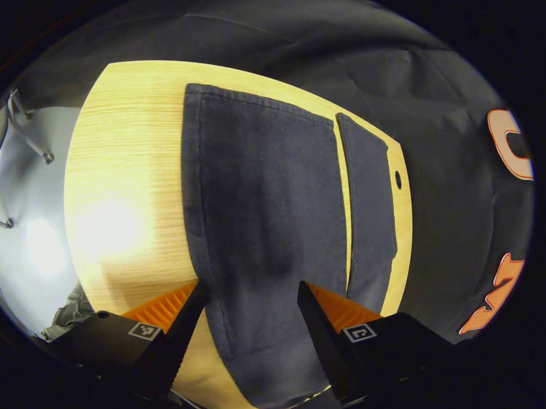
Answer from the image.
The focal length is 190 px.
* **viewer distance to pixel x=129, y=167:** 12 centimetres
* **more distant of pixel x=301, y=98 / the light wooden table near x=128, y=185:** pixel x=301, y=98
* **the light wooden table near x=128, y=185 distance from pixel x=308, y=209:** 19 centimetres
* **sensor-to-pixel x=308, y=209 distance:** 22 centimetres
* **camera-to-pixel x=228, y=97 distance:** 17 centimetres
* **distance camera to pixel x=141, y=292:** 11 centimetres
